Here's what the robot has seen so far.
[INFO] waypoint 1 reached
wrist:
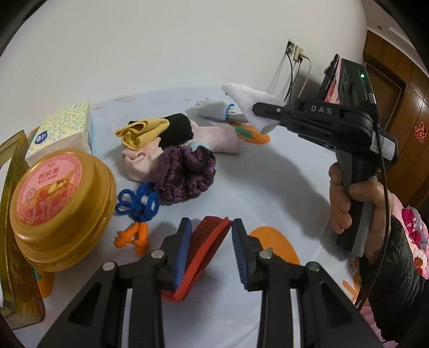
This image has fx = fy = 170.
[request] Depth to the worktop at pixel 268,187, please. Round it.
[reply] The depth of the worktop at pixel 268,187 is 8 inches.
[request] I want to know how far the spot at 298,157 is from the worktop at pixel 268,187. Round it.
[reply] Measured point to point, the spot at 298,157 and the worktop at pixel 268,187 are 5 inches apart.
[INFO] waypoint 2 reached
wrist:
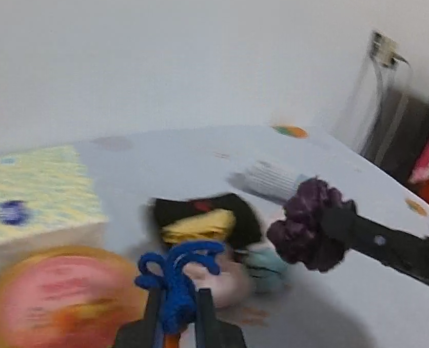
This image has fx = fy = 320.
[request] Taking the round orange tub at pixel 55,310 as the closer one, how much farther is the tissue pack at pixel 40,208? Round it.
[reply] Along the optical axis, the tissue pack at pixel 40,208 is offset behind the round orange tub at pixel 55,310 by 3 inches.
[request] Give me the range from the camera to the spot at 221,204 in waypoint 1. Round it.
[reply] The distance from the camera to the spot at 221,204 in waypoint 1 is 7 inches.
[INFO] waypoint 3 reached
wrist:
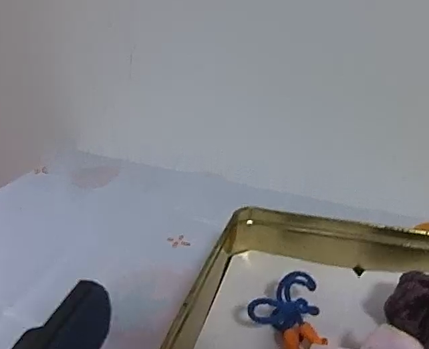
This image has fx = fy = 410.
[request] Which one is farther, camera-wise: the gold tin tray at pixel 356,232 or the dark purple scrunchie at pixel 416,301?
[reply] Between the gold tin tray at pixel 356,232 and the dark purple scrunchie at pixel 416,301, the more distant from the lens is the gold tin tray.
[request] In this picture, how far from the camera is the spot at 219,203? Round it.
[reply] The z-distance from the camera to the spot at 219,203 is 16 inches.
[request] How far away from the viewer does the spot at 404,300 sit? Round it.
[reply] The distance from the camera to the spot at 404,300 is 8 inches.
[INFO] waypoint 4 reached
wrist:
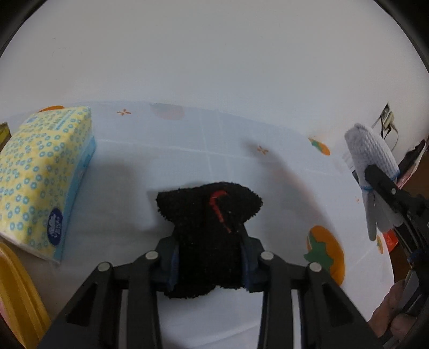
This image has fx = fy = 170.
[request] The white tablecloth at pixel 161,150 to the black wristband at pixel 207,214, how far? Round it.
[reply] As the crow flies, the white tablecloth at pixel 161,150 to the black wristband at pixel 207,214 is 4 inches.
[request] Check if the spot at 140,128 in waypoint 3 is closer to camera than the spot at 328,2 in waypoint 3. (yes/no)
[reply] no
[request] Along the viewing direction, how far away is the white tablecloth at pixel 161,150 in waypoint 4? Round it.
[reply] The distance from the camera to the white tablecloth at pixel 161,150 in waypoint 4 is 6 inches.
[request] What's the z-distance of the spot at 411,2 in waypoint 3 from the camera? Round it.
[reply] Looking through the camera, the spot at 411,2 in waypoint 3 is about 13 inches away.
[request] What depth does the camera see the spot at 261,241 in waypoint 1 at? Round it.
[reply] Relative to the camera, the spot at 261,241 in waypoint 1 sits at a depth of 6 inches.
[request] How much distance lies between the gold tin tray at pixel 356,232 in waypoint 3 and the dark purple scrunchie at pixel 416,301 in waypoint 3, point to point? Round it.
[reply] The segment joining the gold tin tray at pixel 356,232 in waypoint 3 and the dark purple scrunchie at pixel 416,301 in waypoint 3 has a length of 3 inches.
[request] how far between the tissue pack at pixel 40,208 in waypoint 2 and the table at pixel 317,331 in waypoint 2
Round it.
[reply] Measured in 3D, the distance from the tissue pack at pixel 40,208 in waypoint 2 to the table at pixel 317,331 in waypoint 2 is 10 inches.
